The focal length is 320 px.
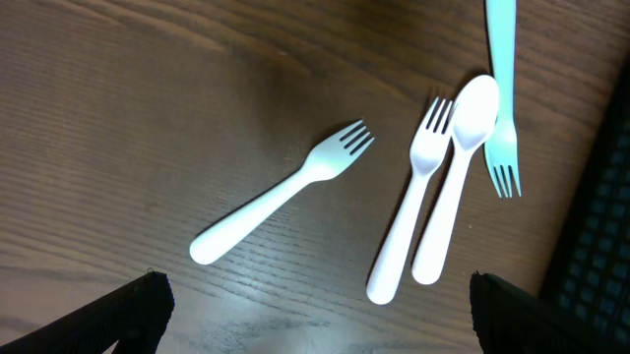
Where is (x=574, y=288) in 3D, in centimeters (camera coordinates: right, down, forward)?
(18.8, 8.2, 23.1)

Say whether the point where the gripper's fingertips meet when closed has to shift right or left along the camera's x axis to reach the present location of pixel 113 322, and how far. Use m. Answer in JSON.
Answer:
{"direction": "left", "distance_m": 0.044}

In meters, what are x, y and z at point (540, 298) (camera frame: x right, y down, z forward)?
(0.181, 0.098, 0.255)

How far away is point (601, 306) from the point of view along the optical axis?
0.687 feet

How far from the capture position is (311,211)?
9.47 inches

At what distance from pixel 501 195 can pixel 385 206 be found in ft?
0.303

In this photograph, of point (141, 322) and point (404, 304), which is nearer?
point (141, 322)

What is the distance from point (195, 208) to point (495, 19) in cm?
26.0

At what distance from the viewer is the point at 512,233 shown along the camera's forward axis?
0.824ft

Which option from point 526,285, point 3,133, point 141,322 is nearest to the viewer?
point 141,322

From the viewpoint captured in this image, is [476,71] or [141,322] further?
[476,71]

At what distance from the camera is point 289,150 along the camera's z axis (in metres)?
0.235

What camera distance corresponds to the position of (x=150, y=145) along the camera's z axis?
230 millimetres

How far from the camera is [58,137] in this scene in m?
0.226

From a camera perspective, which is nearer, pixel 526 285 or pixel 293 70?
pixel 293 70

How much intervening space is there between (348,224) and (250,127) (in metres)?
0.103

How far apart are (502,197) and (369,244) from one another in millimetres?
110

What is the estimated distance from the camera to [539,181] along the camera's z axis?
0.814 feet

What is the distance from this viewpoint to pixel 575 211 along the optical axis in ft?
0.816

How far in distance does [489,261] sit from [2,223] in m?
0.367

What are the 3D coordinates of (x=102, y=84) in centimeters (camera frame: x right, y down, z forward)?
(-15.1, -6.6, 22.4)

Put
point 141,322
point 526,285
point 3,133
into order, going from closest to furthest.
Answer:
point 141,322
point 3,133
point 526,285

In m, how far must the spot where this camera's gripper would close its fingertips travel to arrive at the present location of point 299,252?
0.150

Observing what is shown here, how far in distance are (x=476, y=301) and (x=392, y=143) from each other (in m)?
0.159

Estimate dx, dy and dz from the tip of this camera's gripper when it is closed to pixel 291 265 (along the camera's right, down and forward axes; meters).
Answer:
(-0.018, 0.034, 0.149)

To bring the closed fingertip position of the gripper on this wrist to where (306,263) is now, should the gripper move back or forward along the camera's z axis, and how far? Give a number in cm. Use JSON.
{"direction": "forward", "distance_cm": 14.9}

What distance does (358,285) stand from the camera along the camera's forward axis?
0.248m
